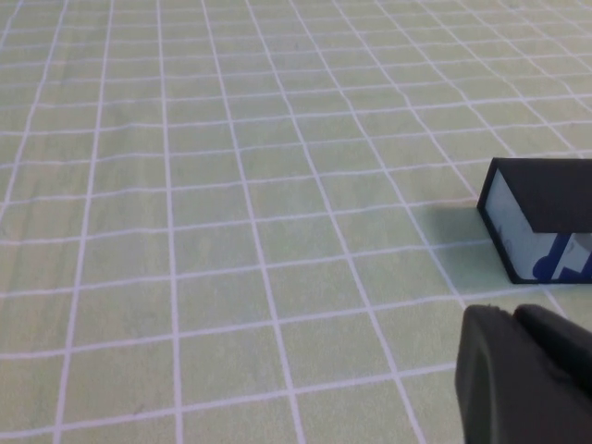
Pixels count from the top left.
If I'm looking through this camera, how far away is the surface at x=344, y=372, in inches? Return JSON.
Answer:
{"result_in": 10.1}
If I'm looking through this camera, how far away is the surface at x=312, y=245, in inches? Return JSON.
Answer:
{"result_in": 12.6}
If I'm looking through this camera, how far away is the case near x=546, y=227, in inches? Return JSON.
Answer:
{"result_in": 11.1}
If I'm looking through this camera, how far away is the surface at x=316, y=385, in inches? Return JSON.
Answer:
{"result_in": 9.8}
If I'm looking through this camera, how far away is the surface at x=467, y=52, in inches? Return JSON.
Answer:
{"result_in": 21.1}
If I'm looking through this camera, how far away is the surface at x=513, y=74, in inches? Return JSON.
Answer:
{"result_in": 19.7}
